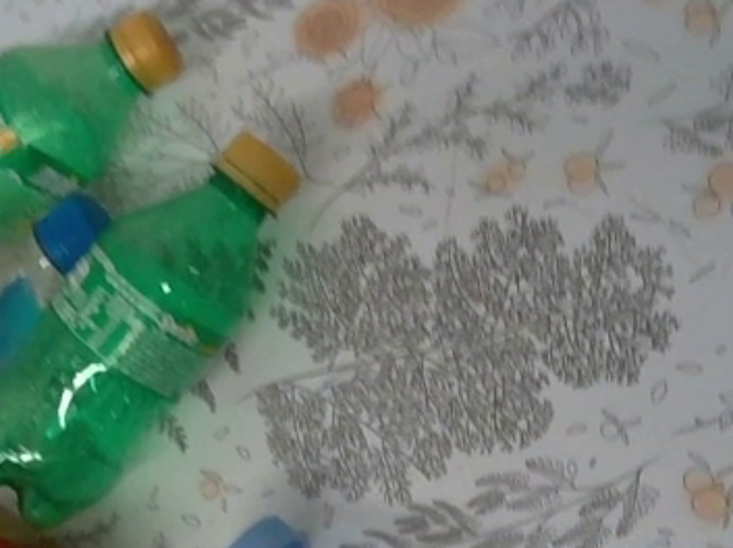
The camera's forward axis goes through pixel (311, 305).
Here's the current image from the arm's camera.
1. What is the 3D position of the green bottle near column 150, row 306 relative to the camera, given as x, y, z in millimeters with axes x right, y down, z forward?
-54, 0, 276
